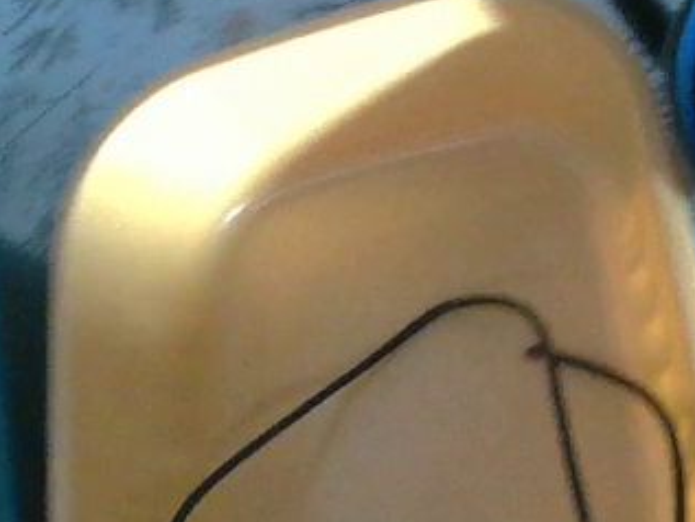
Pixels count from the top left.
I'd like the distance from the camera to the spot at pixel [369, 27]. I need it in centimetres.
Estimated at 22.6 cm.
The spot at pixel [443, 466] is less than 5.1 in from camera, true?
no
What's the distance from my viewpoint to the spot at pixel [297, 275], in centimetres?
It's 28.2 cm away.
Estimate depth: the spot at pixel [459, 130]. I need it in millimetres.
The spot at pixel [459, 130] sits about 268 mm away.
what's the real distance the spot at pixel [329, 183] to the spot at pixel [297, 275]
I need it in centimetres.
approx 3.3 cm
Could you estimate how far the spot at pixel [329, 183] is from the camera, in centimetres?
Estimated at 28.6 cm.
